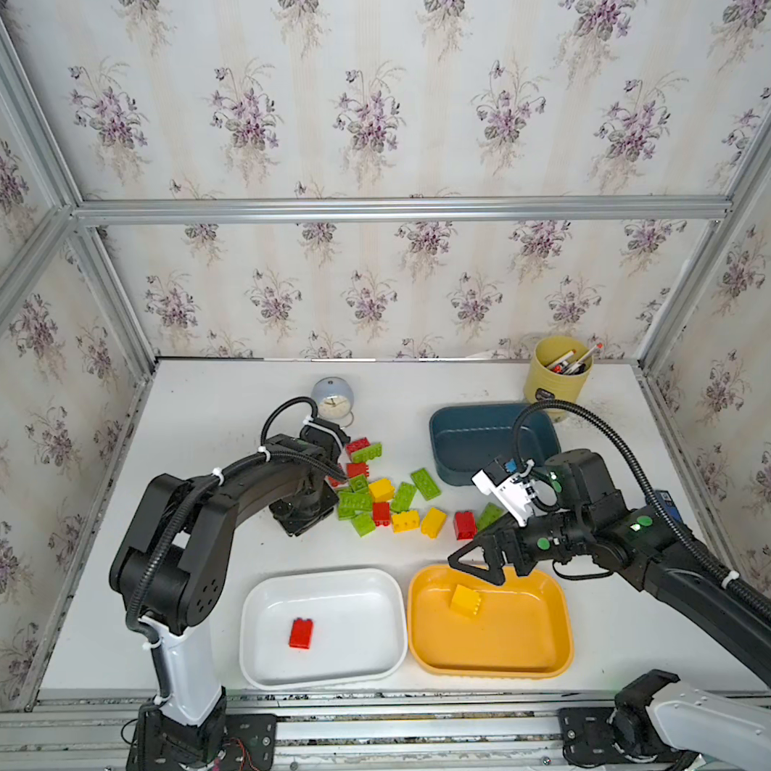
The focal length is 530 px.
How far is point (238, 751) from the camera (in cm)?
72.8
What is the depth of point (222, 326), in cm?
121.7
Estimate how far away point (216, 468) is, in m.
0.551
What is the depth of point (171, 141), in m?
0.945
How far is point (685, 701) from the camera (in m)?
0.614
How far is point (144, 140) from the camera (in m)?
0.941
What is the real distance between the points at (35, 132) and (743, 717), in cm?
122.8
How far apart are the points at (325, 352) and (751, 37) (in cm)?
93.8
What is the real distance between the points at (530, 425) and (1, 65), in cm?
106.1
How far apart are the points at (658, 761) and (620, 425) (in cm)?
62.2
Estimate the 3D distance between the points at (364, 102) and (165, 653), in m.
0.877
